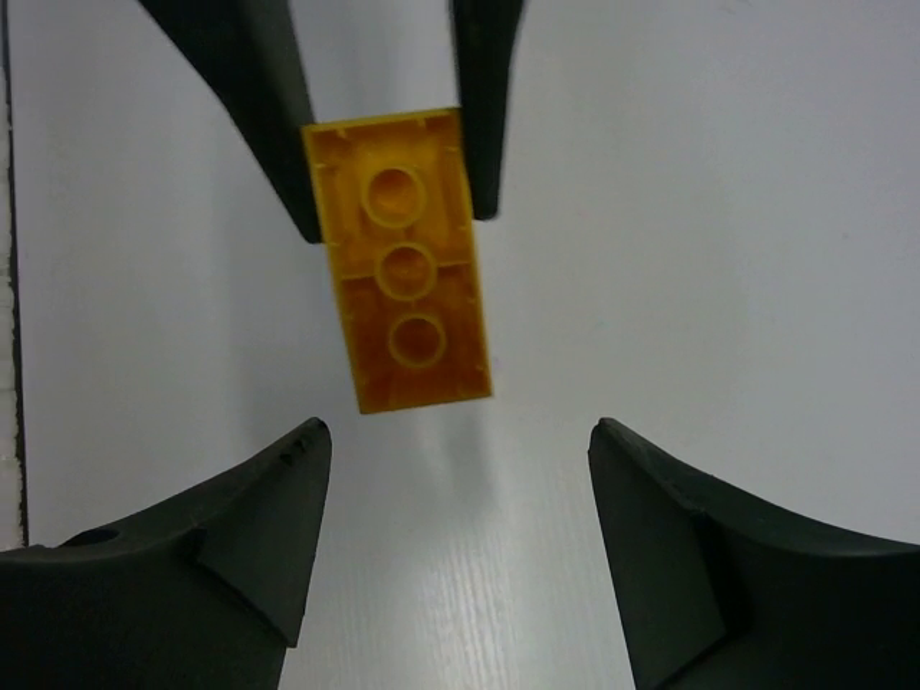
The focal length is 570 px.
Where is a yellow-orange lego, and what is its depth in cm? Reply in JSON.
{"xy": [388, 176], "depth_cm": 12.5}
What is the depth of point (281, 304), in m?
0.33
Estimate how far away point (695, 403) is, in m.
0.34
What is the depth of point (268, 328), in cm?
32.2
